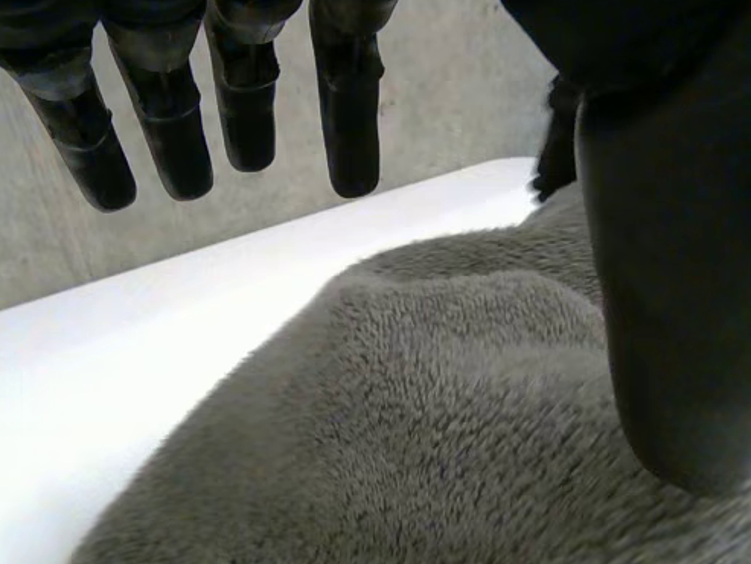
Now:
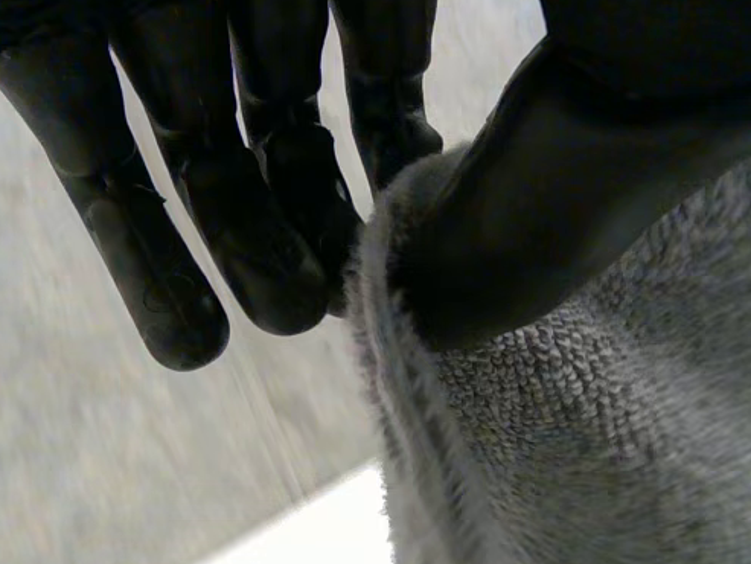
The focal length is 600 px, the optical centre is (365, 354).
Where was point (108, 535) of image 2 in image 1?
out of view
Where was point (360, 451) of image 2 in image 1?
[163, 238]
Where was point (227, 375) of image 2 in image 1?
out of view
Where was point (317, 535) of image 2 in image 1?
[85, 311]
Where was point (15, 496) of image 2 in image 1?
out of view
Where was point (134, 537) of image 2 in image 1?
out of view
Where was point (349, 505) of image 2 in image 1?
[132, 288]
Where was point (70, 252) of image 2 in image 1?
out of view
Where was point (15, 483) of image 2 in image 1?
out of view
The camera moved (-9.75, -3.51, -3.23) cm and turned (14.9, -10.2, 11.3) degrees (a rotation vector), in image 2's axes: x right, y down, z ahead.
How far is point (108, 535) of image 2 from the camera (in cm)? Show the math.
Match in image 1: out of view, so can't triangulate
Depth by eye ≈ 57.0 cm
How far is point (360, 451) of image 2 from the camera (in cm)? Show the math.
Match in image 1: (163, 238)
Lens distortion: small
Without the rotation = (163, 238) rotated by (-14.9, 10.2, -11.3) degrees = (275, 426)
Disparity in x = 275 - 360 = -85 px
Pixels from centre = 275 - 365 = -90 px
Depth = (focal length * move right - pixels from centre * move ahead) / disparity = (600 * (-9.75) - (-90) * (-3.23)) / (-85) = (-5850 - 290.7) / (-85) = -6140.7 / (-85) = 72.2 cm
